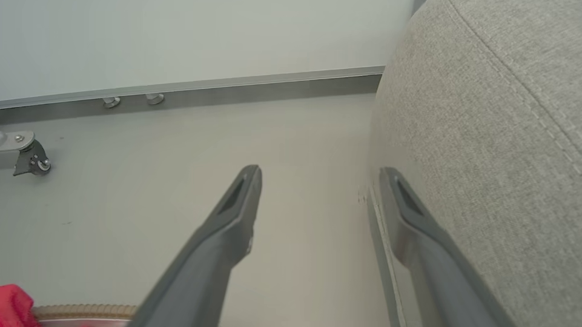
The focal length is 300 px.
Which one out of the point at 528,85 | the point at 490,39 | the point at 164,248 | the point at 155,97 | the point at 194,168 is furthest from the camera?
the point at 155,97

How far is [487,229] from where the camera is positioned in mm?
135

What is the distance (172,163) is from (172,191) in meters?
0.071

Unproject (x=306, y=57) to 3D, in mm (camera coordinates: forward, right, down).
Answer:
(547, 28, -194)

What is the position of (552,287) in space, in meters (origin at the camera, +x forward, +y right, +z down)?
(0.102, 0.099, 0.047)

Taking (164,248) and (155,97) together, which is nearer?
(164,248)

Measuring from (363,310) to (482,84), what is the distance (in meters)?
0.274

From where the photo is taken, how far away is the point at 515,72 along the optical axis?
0.488 feet

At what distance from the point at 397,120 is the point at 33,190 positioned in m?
0.653

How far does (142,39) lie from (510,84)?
22.20 inches

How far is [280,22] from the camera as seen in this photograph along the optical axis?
0.505 m

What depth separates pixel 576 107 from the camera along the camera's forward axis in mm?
118

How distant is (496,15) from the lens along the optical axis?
18.0 centimetres

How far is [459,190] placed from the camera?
6.21 inches

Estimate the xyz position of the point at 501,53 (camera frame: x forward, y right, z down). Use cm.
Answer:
(16.2, 12.0, -6.3)

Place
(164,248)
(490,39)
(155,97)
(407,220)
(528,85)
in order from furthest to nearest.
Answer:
(155,97) → (164,248) → (490,39) → (528,85) → (407,220)

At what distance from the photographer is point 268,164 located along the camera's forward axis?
531 mm

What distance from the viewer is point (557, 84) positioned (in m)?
0.129

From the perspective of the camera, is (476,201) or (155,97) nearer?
(476,201)

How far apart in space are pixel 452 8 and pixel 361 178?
11.40 inches

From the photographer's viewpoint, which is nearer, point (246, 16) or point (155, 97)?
point (246, 16)

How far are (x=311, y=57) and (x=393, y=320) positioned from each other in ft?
1.447

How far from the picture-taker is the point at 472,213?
146 millimetres
